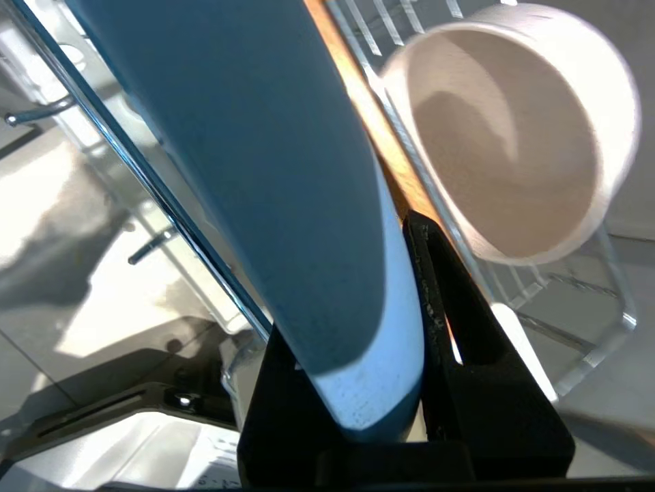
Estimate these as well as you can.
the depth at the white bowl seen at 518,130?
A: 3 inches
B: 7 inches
B
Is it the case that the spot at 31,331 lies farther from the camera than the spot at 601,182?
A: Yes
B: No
A
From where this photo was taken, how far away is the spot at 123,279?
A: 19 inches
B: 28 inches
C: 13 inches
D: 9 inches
B
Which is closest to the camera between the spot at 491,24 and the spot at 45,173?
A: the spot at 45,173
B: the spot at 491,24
B
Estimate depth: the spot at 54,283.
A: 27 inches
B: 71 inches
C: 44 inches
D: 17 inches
A
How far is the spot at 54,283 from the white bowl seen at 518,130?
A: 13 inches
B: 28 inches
B
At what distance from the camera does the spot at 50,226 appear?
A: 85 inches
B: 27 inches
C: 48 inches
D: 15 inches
B
